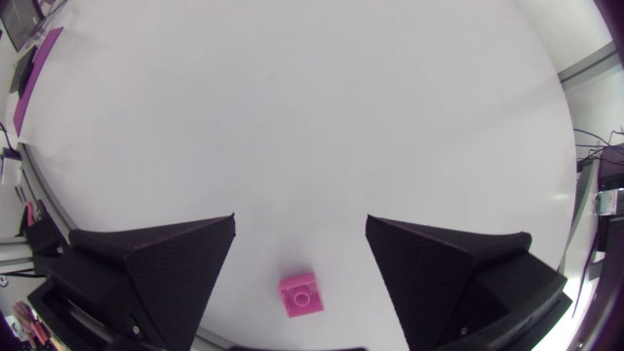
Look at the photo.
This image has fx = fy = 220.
- I need to know: is the desk at (292,116) nearer the camera than the surface at (395,229) is?
= no
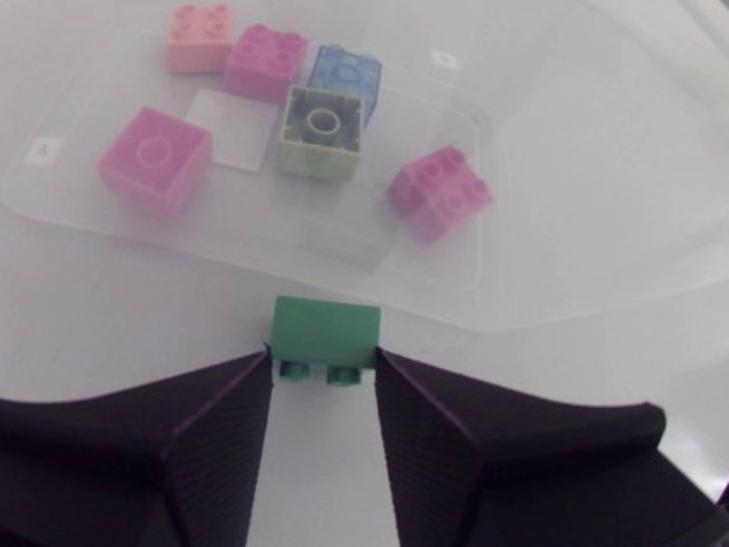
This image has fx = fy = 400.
- I need to know: is the green brick at (324,333) nearer the camera than the surface at (528,33) is?
= yes
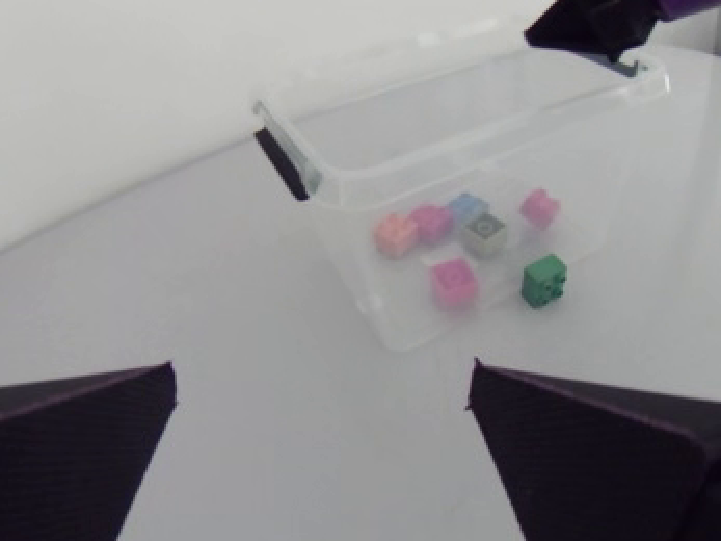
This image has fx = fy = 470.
- I need to know: is the container at (298,163) nearer the camera than the surface at (514,425) is?
= no
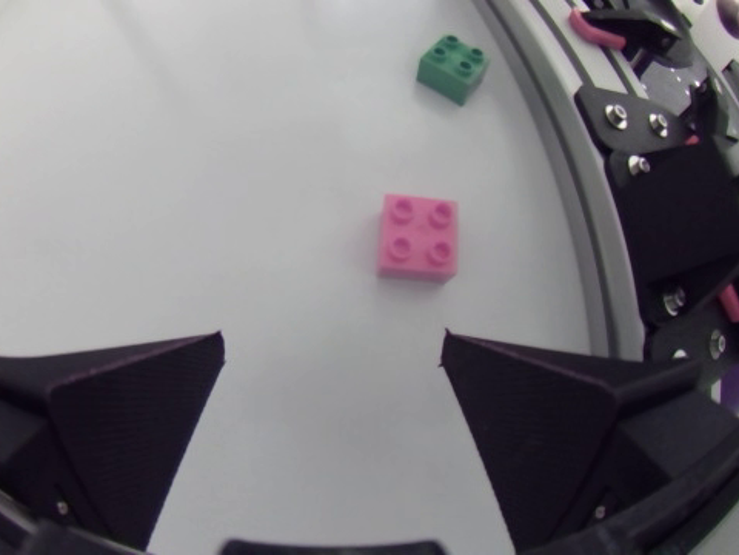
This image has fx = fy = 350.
- I need to know: is the pink brick at (419,236) nearer the camera than the surface at (542,153) is?
= yes
